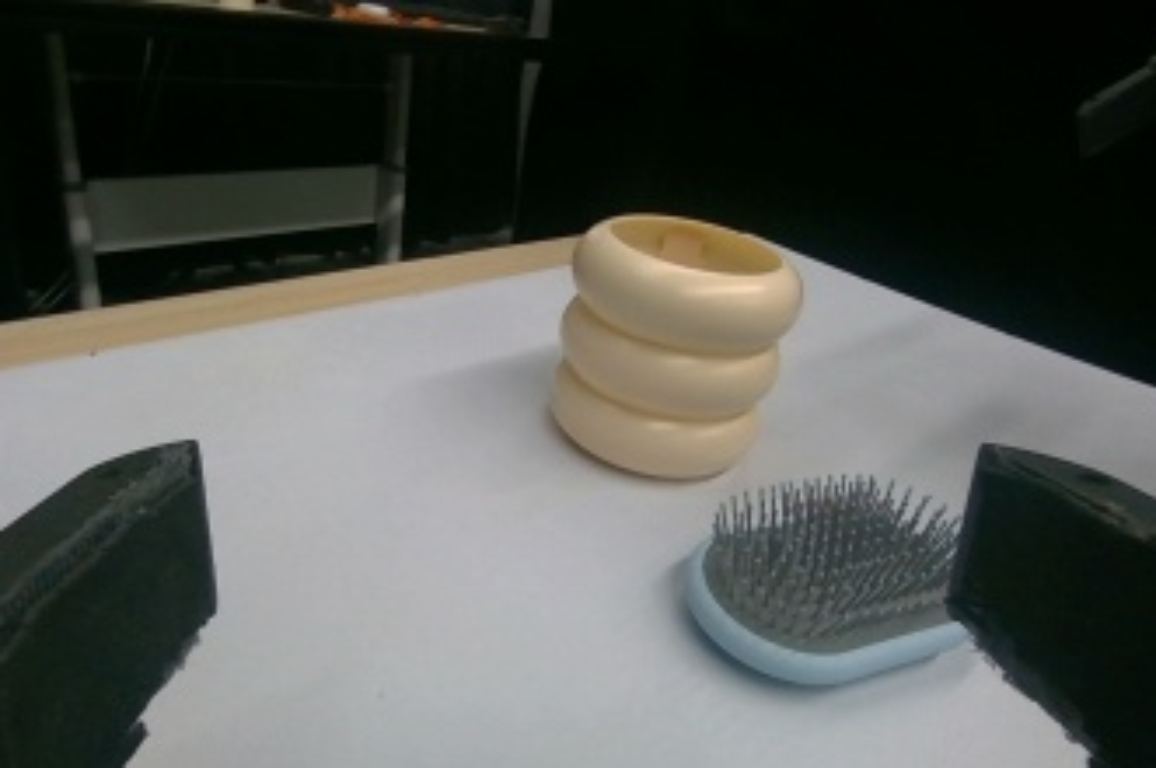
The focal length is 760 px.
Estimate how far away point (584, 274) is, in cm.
32.7
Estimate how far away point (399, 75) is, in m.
1.731
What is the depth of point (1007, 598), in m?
0.083
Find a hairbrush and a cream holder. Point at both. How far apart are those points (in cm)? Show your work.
Hairbrush: at (818, 567), depth ≈ 27.1 cm
Cream holder: at (686, 305), depth ≈ 30.2 cm
Offset across the image ≈ 10.7 cm
Depth offset = 30.2 - 27.1 = 3.1 cm
Total distance = sqrt(offset across the image^2 + depth offset^2) = sqrt(10.7^2 + 3.1^2) = 11.1 cm
